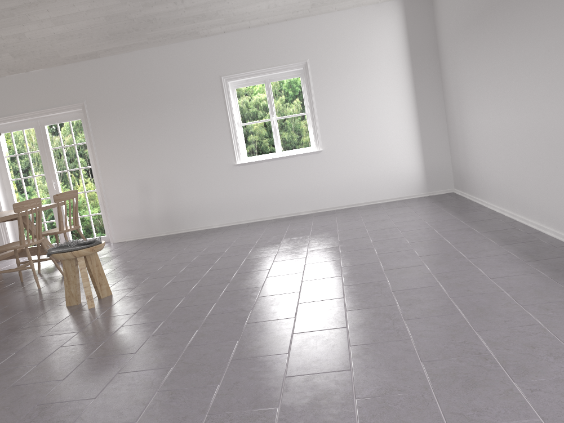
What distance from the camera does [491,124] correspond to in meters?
4.91

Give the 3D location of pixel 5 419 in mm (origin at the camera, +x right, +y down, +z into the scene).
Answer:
(-1271, 960, 2299)

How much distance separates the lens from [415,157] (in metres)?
6.84

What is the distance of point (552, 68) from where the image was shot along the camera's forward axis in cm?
346

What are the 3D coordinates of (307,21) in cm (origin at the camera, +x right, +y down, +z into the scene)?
(34, -256, 670)

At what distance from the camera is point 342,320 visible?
2838mm

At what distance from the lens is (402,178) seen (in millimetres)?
6899

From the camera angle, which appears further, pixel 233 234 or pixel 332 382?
pixel 233 234

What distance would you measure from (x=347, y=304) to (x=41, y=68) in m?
6.15

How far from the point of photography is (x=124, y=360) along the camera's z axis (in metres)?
2.77

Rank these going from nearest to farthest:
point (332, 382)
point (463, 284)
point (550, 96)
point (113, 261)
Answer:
point (332, 382)
point (463, 284)
point (550, 96)
point (113, 261)

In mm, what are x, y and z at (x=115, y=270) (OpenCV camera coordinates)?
(-1774, 631, 5329)

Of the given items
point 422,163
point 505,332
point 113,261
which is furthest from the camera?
point 422,163

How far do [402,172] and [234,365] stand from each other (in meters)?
4.97

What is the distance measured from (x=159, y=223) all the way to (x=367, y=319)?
5079mm

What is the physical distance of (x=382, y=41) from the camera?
665 cm

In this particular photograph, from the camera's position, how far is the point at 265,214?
23.5 ft

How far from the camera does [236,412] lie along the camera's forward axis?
80.2 inches

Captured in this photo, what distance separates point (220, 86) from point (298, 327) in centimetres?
484

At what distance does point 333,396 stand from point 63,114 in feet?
22.2

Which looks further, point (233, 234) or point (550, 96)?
point (233, 234)

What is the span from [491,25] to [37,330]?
454 centimetres

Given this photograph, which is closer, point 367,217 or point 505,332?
point 505,332
